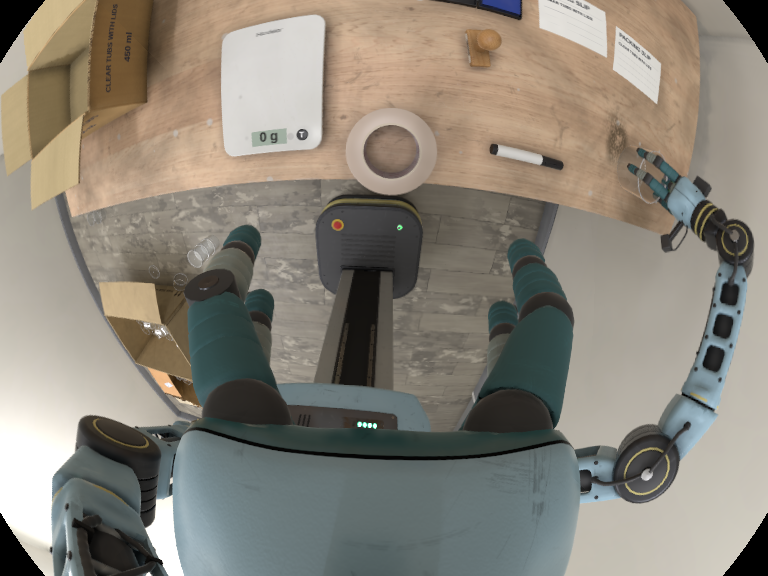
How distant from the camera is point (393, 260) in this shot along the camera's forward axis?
1110 millimetres

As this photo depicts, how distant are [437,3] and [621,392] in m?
1.135

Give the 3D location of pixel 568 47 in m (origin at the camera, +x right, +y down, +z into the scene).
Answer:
(0.301, -0.392, 0.233)

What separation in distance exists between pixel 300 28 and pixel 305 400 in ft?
1.931

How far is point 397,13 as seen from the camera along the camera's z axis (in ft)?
0.785

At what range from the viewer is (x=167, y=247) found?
4.402ft

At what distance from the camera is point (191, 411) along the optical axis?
9.000ft

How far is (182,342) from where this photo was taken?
1.360 meters

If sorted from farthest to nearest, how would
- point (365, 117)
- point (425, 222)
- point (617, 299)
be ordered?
point (425, 222) → point (617, 299) → point (365, 117)

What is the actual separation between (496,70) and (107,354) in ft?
11.612

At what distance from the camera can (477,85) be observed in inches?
11.86

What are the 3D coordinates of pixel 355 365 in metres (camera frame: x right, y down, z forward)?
(-0.078, 0.212, 0.710)

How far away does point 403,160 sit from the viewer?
37.7 centimetres

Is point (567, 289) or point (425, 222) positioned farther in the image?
point (425, 222)

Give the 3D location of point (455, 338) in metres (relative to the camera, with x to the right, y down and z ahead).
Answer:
(0.473, 0.334, 1.711)

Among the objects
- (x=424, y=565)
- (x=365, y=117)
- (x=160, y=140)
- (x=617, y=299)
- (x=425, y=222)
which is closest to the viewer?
(x=424, y=565)

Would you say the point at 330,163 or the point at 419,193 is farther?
the point at 419,193

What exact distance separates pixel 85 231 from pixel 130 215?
83.9 centimetres

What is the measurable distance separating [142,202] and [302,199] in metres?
1.150

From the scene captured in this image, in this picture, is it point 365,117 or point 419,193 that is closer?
point 365,117

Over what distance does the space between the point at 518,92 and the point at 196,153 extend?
21.61 inches

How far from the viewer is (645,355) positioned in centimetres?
53.6

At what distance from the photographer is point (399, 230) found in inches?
40.65
